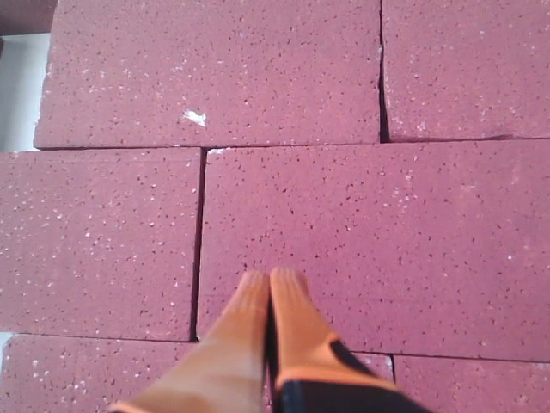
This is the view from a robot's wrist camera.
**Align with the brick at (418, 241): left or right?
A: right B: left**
A

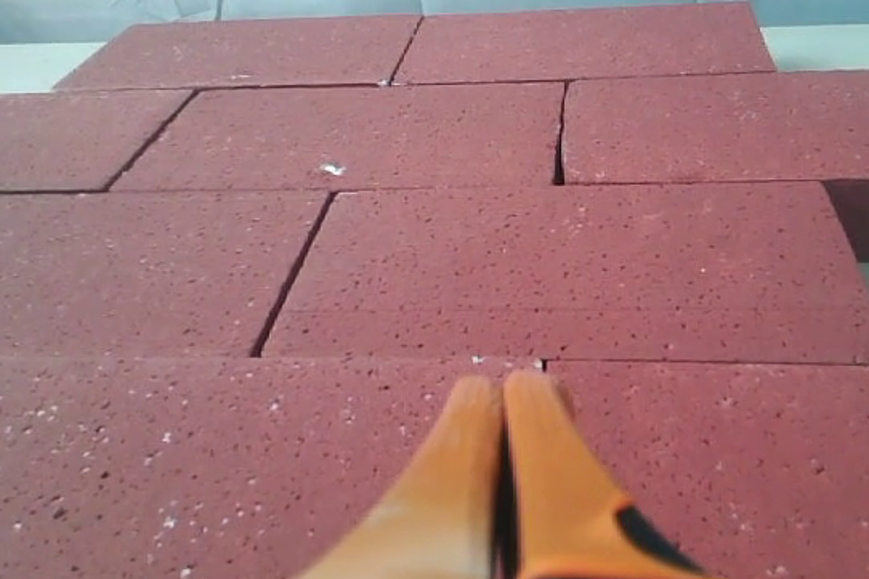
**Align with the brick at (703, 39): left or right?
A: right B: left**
A

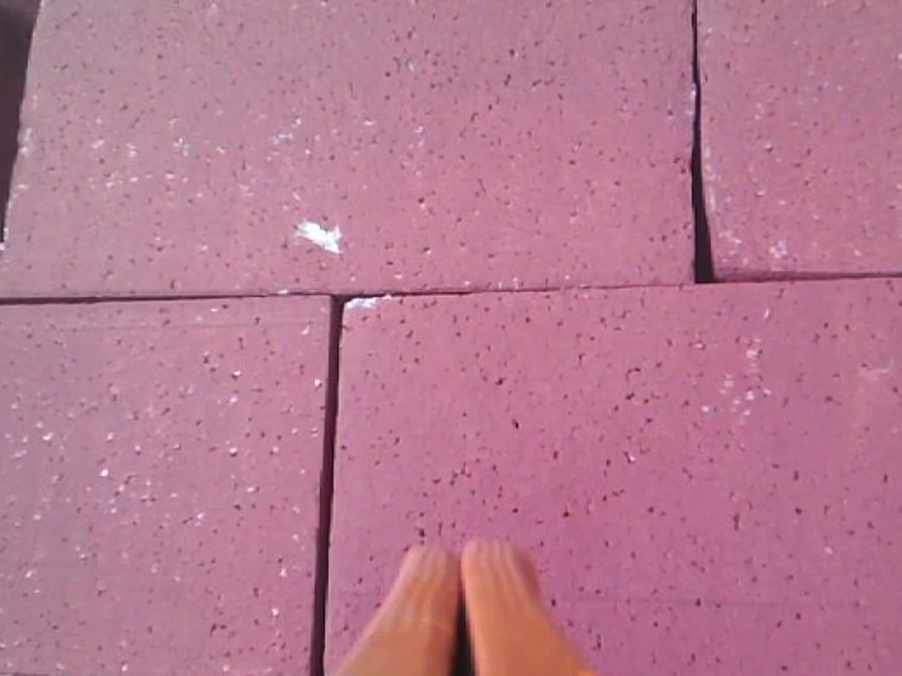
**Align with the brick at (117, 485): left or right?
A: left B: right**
A

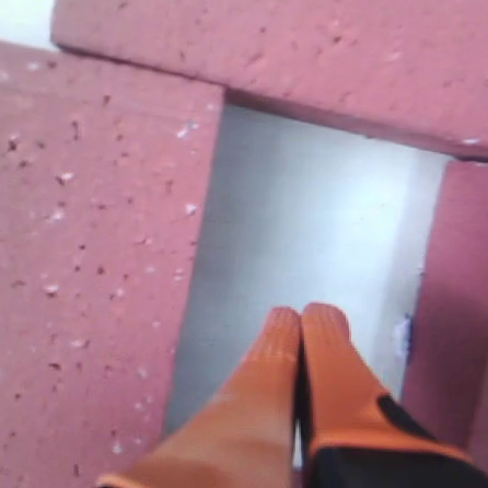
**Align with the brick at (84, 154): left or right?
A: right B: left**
B

